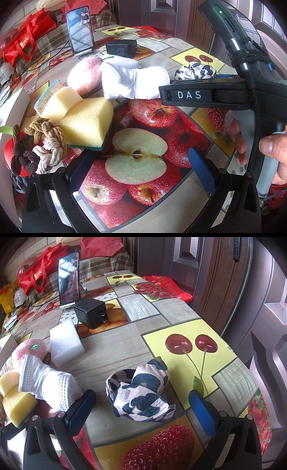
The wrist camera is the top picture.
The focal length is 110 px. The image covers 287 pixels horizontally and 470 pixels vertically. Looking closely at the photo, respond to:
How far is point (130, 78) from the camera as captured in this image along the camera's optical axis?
0.386ft

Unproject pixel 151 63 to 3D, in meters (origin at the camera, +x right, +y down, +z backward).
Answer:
(0.019, -0.110, -0.207)

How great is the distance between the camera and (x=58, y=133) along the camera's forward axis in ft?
0.236

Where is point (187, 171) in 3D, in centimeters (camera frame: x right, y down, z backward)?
(4.8, 5.7, -9.8)

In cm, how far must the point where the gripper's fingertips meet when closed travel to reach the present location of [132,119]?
3.4

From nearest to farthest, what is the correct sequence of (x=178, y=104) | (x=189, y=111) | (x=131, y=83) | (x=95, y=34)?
(x=178, y=104) → (x=131, y=83) → (x=189, y=111) → (x=95, y=34)

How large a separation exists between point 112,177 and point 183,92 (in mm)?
104

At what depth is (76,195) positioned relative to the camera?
0.082 meters

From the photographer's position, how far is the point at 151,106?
0.469 feet

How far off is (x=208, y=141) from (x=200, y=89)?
7.5cm

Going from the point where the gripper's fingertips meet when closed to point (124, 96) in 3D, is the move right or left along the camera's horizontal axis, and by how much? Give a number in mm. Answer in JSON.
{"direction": "left", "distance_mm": 20}

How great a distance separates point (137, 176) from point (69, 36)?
0.381 meters

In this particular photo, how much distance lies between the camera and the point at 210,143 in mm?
114

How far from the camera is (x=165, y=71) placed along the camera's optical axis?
12.2 centimetres

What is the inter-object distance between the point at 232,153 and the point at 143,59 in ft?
0.776

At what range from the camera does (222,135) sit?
0.383 feet

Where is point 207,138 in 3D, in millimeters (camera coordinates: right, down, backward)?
(80, 26, -117)

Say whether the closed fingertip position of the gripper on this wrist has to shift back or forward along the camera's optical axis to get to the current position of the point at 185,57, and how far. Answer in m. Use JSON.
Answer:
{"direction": "forward", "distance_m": 0.088}

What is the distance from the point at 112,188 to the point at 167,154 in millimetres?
67

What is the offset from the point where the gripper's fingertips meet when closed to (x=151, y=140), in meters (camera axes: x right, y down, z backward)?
(0.010, -0.009, 0.012)

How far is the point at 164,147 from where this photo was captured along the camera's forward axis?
0.373 ft

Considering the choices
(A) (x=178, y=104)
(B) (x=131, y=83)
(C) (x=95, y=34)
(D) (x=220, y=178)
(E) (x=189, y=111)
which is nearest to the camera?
(D) (x=220, y=178)

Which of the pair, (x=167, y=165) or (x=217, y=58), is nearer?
(x=167, y=165)

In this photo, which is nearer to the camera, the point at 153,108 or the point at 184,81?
the point at 184,81

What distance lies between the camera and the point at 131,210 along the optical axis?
0.078 metres

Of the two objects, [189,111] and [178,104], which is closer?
[178,104]

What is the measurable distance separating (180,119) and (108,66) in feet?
0.349
